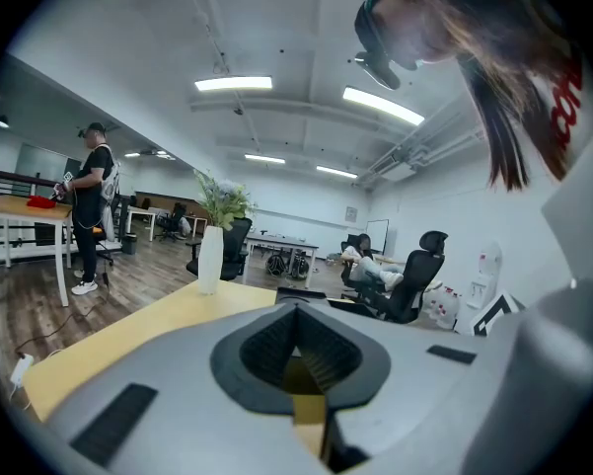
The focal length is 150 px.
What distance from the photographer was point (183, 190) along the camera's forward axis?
442.0 cm

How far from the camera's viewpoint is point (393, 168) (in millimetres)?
2951

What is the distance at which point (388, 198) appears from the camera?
416.7 cm

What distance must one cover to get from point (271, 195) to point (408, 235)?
438.6 cm

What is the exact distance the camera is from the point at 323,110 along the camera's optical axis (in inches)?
93.93

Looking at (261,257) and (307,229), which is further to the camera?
(307,229)

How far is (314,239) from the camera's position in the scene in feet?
17.573

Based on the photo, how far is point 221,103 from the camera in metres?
2.388

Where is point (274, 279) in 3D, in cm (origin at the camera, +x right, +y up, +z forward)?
(-38.6, -76.3, 259.6)

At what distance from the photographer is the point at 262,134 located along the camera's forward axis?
3.579m

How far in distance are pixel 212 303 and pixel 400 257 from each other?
13.391 ft

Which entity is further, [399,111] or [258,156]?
[258,156]

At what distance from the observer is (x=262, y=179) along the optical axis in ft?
16.627

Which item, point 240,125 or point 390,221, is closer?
point 240,125

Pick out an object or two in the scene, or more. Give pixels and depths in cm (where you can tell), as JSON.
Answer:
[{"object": "standing person", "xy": [92, 207]}, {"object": "plant", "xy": [210, 260], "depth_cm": 40.6}]

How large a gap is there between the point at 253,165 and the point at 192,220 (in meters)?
3.085

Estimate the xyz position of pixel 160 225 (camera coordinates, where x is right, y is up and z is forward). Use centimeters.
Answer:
(-389.3, 31.3, 335.0)

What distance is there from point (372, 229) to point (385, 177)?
63.25 inches
